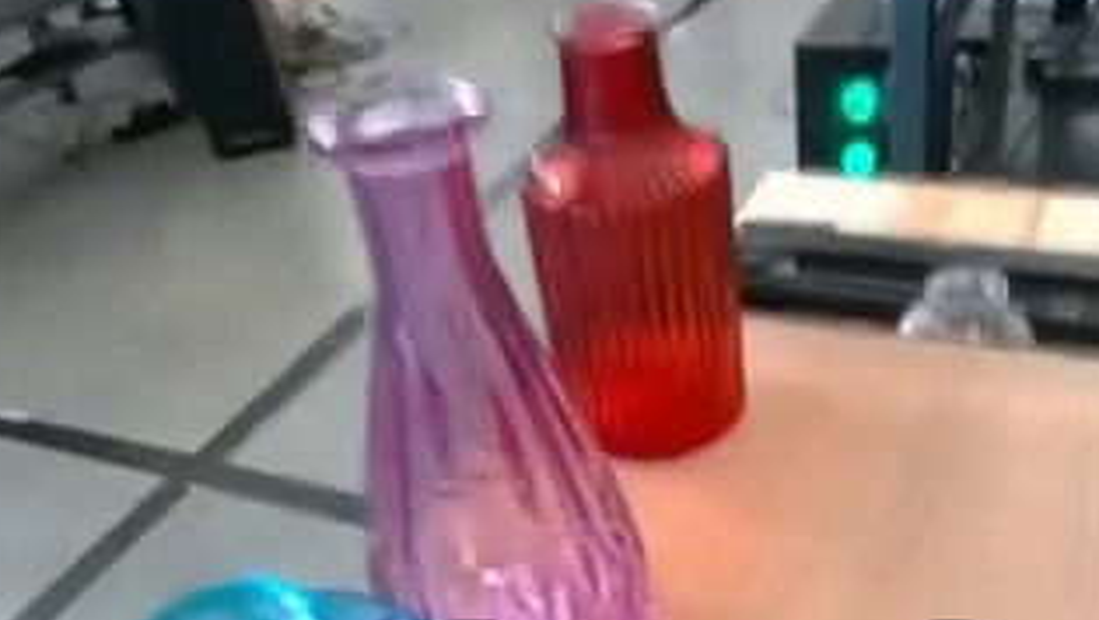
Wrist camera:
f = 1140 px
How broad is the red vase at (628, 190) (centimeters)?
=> 5.7
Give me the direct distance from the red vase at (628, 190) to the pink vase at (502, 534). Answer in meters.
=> 0.107
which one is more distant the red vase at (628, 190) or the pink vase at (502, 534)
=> red vase
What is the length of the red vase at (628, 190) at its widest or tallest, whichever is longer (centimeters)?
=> 12.8
